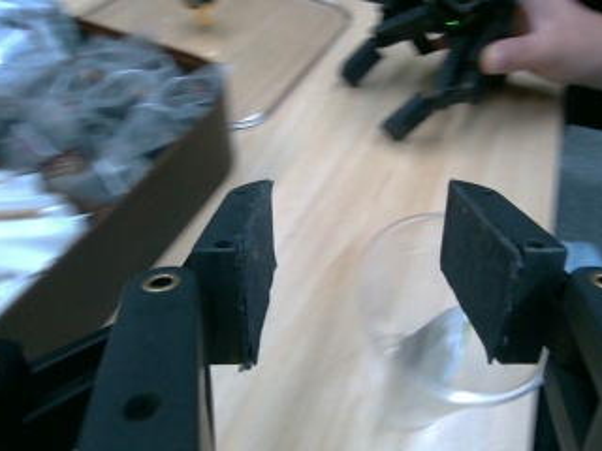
How far is the spot at <234, 286> from me, looking through this camera (inches)?

3.2 in

Of the two, the spot at <303, 119> and the spot at <484, 57>, which one is farther back?

the spot at <303, 119>

Okay, how far behind the spot at <294, 397> does the spot at <503, 19> sit (inches)?

2.8 in

what depth is the spot at <132, 198> at
In inches, please.

8.1 in

